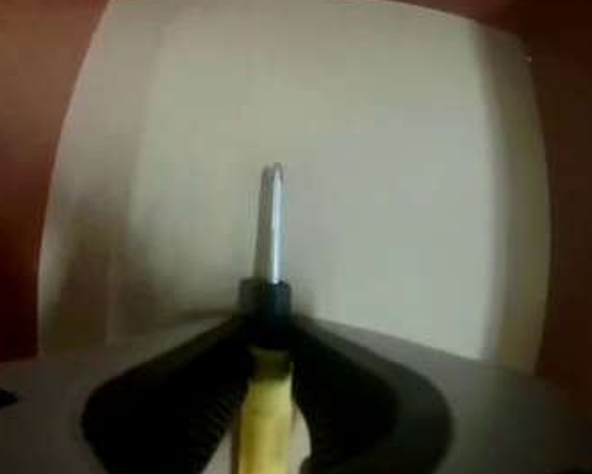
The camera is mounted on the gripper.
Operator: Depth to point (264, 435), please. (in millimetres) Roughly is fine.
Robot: Approximately 113 millimeters
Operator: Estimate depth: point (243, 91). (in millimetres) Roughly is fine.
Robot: Approximately 112 millimeters
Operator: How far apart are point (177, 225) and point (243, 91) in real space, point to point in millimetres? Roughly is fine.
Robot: Approximately 69 millimeters
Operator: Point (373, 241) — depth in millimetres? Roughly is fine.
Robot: Approximately 117 millimeters
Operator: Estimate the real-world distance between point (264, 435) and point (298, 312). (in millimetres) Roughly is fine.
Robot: Approximately 62 millimeters
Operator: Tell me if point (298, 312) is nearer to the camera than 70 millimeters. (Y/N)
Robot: N
